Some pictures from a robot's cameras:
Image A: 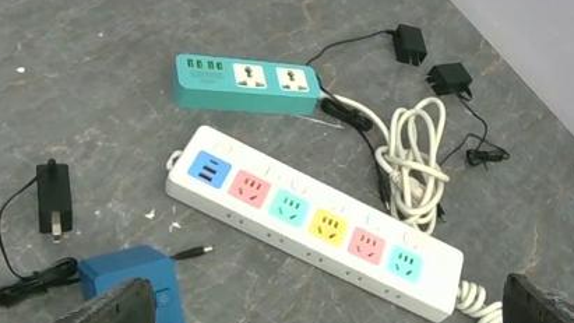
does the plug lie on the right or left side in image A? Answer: left
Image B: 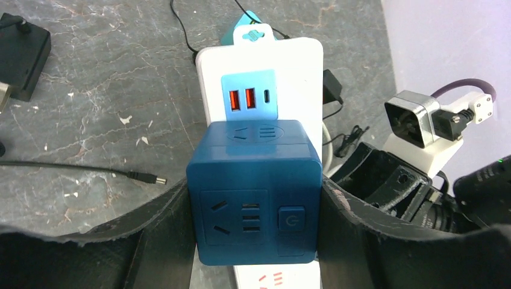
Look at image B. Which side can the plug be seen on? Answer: left
